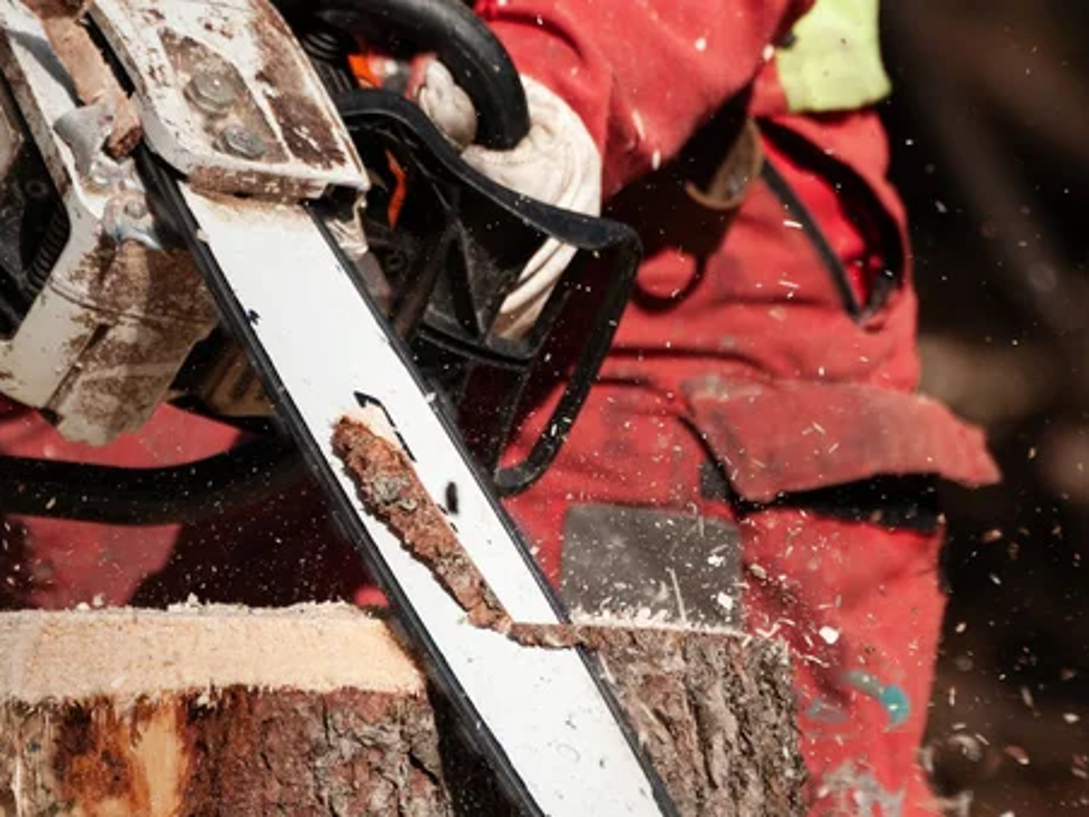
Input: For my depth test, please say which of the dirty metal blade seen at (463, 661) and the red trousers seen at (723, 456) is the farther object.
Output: The red trousers.
